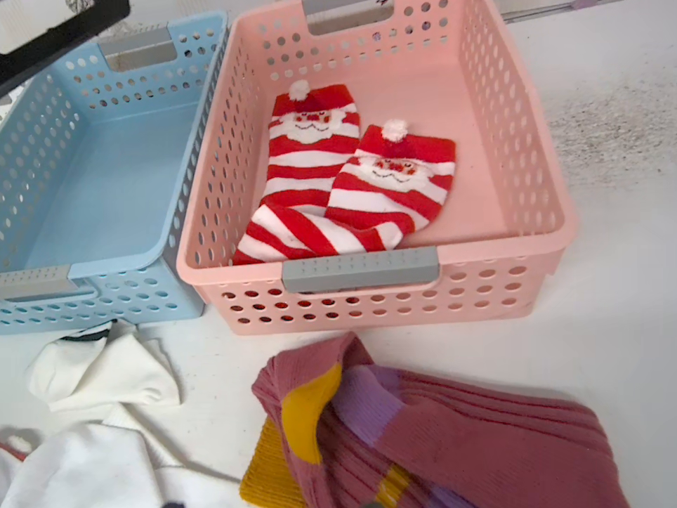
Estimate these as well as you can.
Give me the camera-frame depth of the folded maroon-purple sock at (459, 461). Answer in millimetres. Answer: 231 millimetres
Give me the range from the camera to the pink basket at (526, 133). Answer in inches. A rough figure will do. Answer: 12 inches
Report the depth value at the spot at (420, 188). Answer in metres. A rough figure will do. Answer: 0.36 metres
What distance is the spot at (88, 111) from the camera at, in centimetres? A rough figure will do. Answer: 51 centimetres
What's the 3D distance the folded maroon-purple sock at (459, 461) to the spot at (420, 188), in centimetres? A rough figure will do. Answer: 18 centimetres
